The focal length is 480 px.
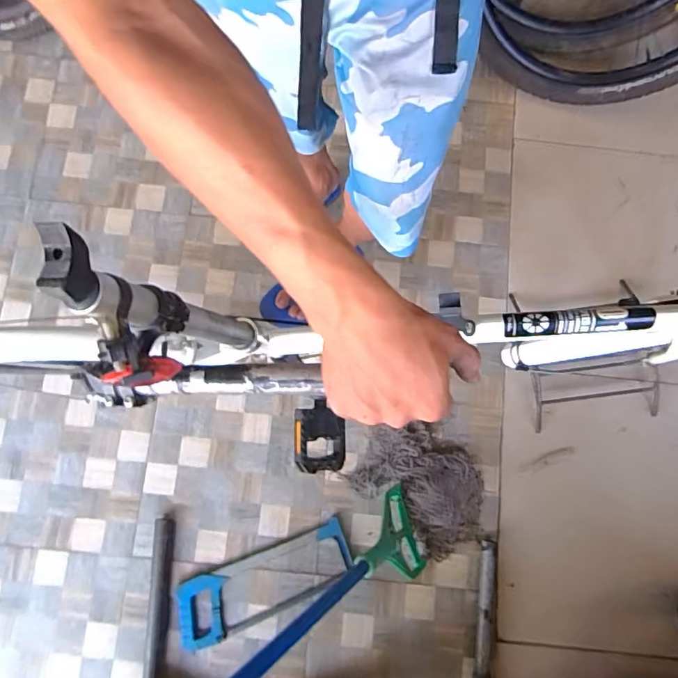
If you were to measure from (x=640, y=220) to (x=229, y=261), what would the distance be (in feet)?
3.391

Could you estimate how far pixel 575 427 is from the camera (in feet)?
3.635

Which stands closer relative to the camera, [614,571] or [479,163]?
[614,571]

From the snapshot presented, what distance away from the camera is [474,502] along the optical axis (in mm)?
1066

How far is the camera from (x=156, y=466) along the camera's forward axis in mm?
1077

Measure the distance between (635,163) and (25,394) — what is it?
1.580 meters

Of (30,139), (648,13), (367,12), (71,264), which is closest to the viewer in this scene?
(71,264)

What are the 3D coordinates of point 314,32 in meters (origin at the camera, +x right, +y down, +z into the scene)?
(-0.026, -0.319, 0.504)

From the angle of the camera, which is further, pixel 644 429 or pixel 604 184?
pixel 604 184

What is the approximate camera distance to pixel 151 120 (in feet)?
0.960

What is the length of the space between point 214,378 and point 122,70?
230mm

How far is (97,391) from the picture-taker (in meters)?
0.854

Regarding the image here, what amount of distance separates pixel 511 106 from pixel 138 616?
1.500 meters

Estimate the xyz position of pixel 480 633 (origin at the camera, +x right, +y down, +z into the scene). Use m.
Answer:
(0.294, 0.611, 1.007)

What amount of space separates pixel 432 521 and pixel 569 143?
40.02 inches

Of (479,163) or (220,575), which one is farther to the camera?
(479,163)

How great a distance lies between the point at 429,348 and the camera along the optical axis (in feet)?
1.098

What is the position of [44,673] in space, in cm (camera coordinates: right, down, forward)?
(-59.9, 68.1, 98.6)

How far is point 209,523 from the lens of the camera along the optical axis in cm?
105.8

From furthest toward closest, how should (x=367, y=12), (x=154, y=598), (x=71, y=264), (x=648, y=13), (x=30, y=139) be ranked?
(x=30, y=139) > (x=648, y=13) > (x=154, y=598) > (x=367, y=12) > (x=71, y=264)

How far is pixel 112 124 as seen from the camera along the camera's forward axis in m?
1.215

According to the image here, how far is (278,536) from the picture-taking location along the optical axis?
3.446 ft

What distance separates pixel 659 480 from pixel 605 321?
72.6 centimetres
